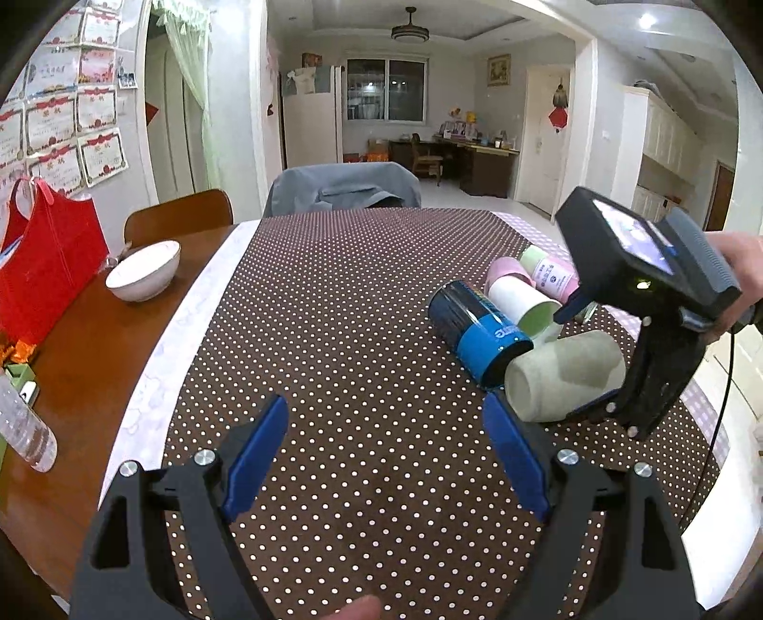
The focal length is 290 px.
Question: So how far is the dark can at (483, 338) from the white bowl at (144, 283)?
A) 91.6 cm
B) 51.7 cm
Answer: B)

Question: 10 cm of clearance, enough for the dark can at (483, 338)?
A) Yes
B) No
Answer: A)

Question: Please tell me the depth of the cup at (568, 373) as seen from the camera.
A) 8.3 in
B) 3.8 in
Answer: A)

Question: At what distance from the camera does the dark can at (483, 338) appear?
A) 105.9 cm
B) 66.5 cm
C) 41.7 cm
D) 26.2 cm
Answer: D)

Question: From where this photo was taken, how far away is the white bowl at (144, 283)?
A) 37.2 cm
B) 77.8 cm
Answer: A)

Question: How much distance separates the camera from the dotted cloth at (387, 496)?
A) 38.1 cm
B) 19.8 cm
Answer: B)

